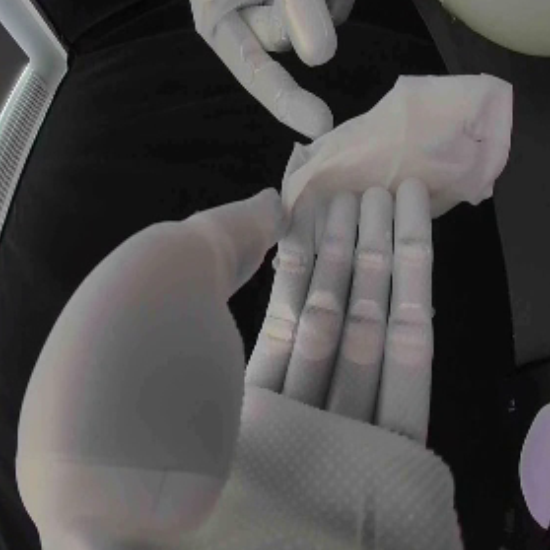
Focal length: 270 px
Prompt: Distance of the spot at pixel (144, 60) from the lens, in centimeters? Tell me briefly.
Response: Seen from the camera, the spot at pixel (144, 60) lies at a depth of 83.7 cm.

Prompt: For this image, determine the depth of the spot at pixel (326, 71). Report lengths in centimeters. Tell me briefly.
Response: Seen from the camera, the spot at pixel (326, 71) lies at a depth of 69.4 cm.

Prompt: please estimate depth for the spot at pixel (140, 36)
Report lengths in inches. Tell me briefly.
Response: Along the camera's viewing axis, the spot at pixel (140, 36) is 34.9 in out.

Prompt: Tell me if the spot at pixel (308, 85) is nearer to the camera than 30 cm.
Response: no

